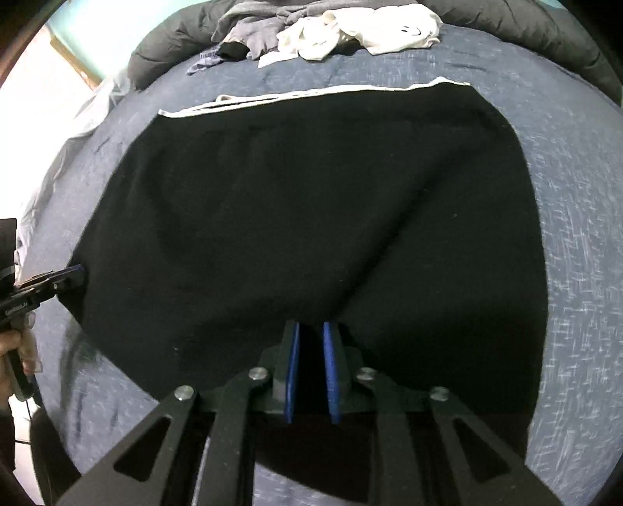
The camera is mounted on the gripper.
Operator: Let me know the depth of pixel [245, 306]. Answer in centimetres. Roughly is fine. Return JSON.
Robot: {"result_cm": 13}
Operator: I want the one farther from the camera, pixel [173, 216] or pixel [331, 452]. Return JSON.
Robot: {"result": "pixel [173, 216]"}
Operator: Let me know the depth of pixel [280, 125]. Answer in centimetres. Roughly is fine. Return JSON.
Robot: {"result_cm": 17}
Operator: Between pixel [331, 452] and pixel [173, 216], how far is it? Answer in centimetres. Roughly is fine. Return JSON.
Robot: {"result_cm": 19}
